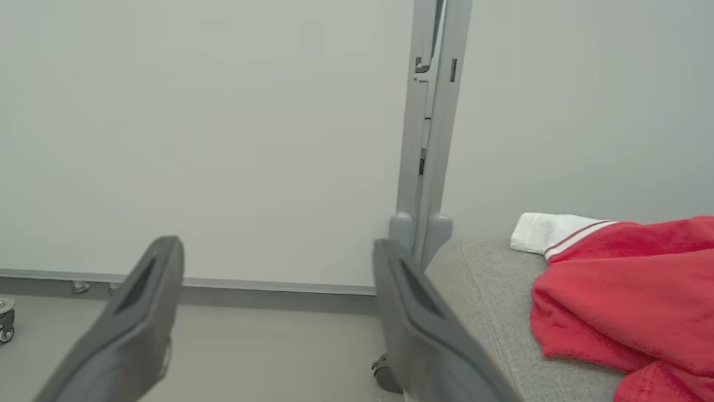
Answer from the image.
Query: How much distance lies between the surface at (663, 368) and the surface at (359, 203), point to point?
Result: 58.6 cm
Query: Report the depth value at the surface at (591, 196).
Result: 88.1 cm
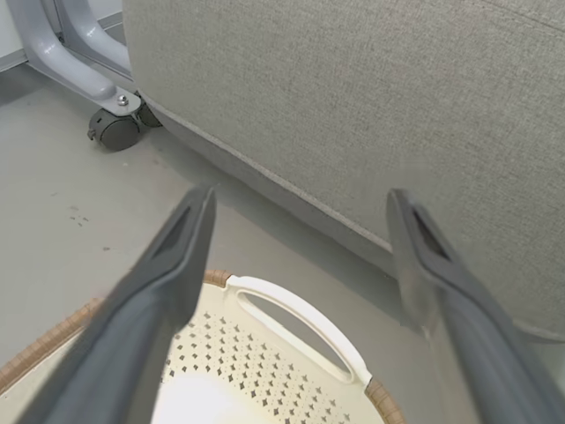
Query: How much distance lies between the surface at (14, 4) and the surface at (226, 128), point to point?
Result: 37.1 cm
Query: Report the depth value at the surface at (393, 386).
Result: 42.9 cm
